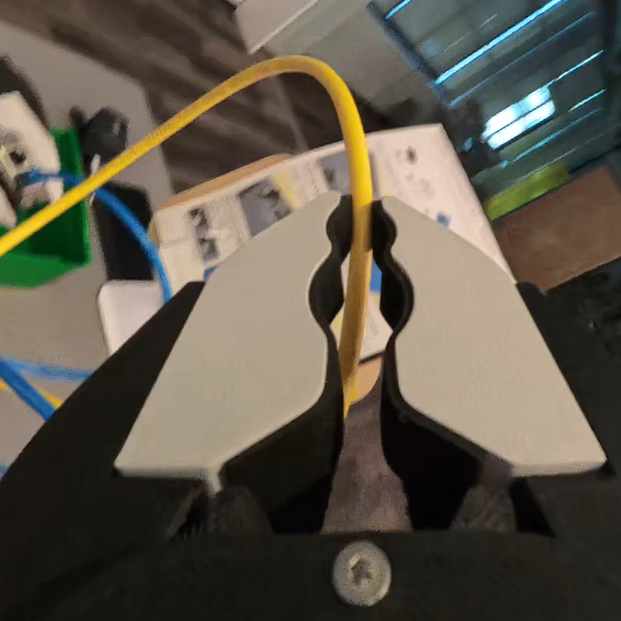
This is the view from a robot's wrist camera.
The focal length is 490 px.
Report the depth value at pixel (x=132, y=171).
0.896 meters.
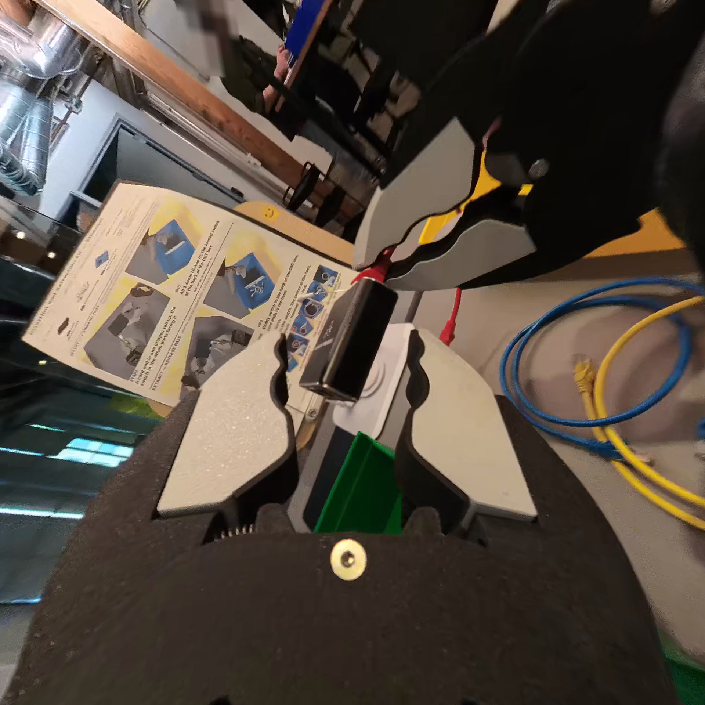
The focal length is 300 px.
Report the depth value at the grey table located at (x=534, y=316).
0.363 meters.
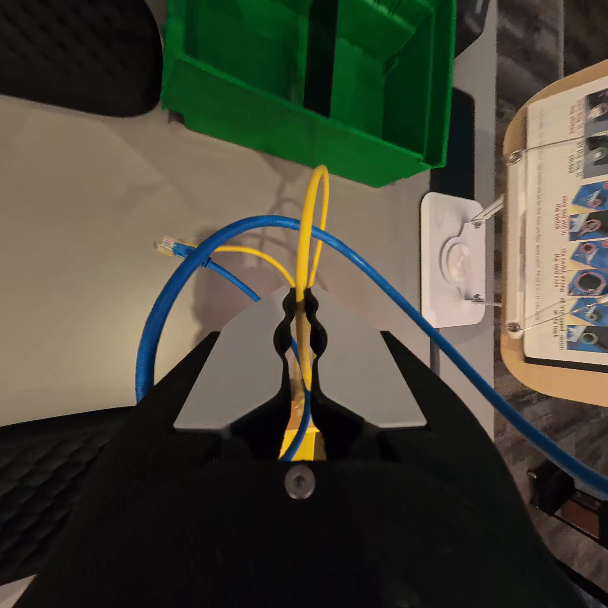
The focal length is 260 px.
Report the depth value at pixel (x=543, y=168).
0.277 meters.
